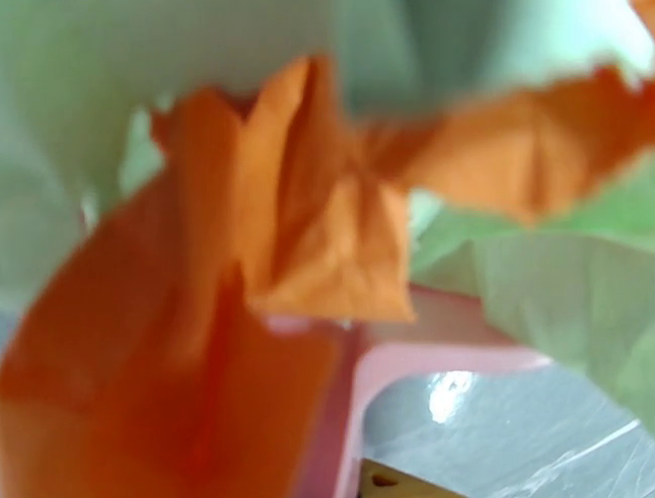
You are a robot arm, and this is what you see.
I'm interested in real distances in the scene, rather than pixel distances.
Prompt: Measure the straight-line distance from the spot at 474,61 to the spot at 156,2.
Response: 7.2 cm.

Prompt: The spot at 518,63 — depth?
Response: 8.1 cm.

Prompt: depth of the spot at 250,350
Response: 6.8 cm.

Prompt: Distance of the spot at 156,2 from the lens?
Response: 8.0 cm.

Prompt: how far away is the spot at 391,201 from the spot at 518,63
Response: 4.9 cm.

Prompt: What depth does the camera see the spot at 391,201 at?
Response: 6.8 cm.

